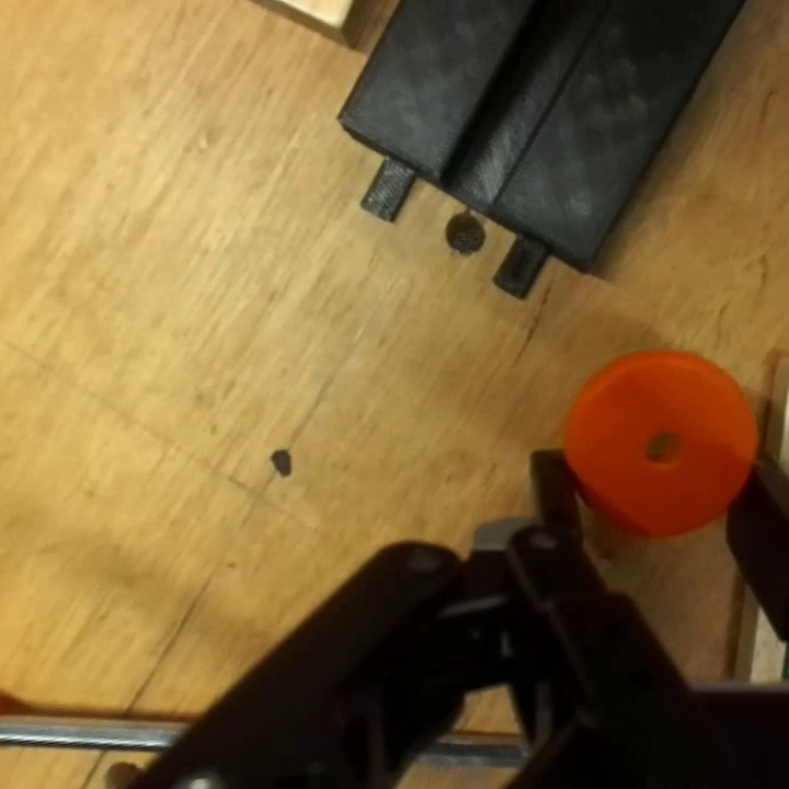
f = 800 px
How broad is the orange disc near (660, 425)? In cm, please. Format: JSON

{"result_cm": 3.7}

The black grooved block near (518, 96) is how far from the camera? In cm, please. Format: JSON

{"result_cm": 17.5}

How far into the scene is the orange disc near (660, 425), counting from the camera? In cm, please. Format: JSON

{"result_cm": 15.9}

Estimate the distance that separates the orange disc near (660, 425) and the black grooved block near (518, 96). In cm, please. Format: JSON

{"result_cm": 7.8}

